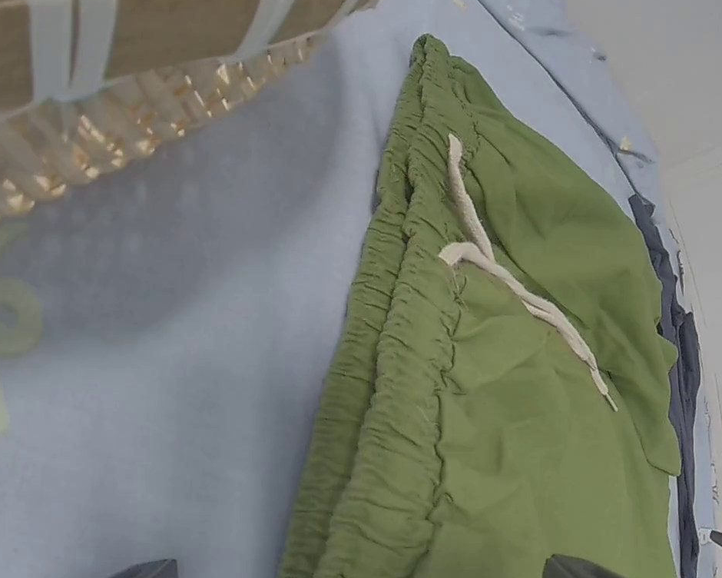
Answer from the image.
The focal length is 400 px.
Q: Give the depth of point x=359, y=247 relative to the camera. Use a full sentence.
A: Point x=359, y=247 has a depth from the camera of 0.17 m.
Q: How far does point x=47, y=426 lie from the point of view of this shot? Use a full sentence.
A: Along the camera's viewing axis, point x=47, y=426 is 0.08 m out.
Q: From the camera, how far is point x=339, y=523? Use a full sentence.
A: The depth of point x=339, y=523 is 0.10 m.
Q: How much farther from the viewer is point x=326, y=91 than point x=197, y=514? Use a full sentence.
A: The front-to-back separation from point x=197, y=514 back to point x=326, y=91 is 0.10 m.
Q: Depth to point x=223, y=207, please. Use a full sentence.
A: The scene depth at point x=223, y=207 is 0.13 m.
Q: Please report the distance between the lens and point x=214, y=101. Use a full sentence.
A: In camera coordinates, point x=214, y=101 has a depth of 0.08 m.
